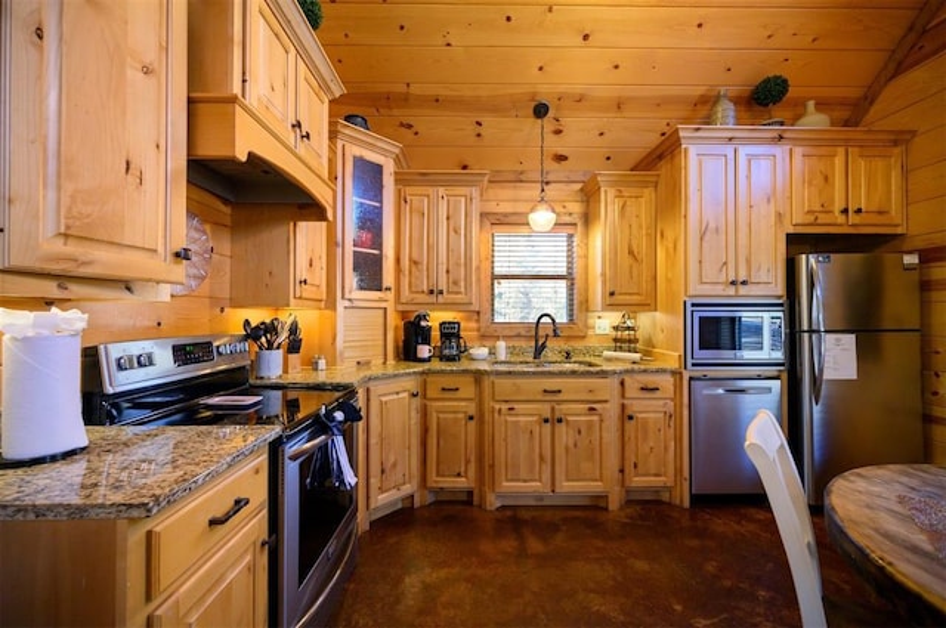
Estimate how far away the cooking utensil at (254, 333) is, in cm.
213.7
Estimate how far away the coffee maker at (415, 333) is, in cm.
303.1
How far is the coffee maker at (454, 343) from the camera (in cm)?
314.3
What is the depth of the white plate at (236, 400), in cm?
163.6
